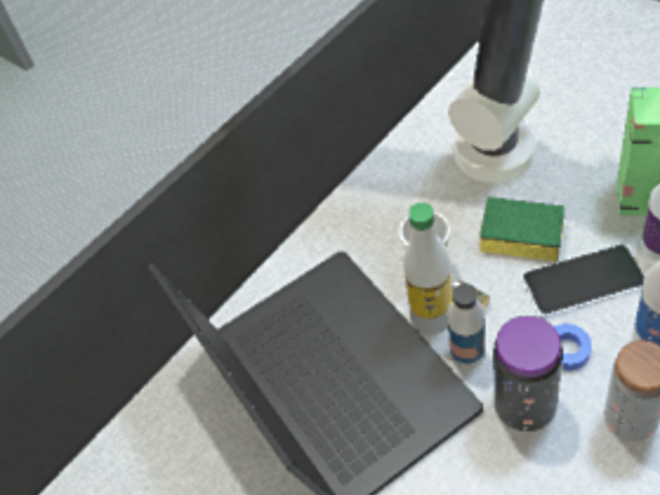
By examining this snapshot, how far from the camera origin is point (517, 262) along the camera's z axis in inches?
49.71

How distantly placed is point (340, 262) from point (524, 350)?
363 millimetres

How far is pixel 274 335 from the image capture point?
48.66 inches

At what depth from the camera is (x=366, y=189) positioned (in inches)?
54.47

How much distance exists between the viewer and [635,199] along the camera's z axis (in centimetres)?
125.0

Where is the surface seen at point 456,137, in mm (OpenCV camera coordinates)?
(200, -172, 1375)

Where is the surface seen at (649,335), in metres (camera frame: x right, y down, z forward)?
(0.400, 0.110, 1.100)

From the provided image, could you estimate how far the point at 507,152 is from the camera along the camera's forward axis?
1.337 meters

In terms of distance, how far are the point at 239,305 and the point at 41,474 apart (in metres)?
0.406

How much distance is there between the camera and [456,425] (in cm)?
112.1

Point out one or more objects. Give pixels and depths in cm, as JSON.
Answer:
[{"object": "phone", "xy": [583, 281], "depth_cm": 121.8}, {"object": "box", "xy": [649, 144], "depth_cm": 115.7}]

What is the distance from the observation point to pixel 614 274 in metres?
1.218

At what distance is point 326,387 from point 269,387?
0.247 ft

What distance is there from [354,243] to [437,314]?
0.671 ft

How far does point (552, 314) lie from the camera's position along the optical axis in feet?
3.930
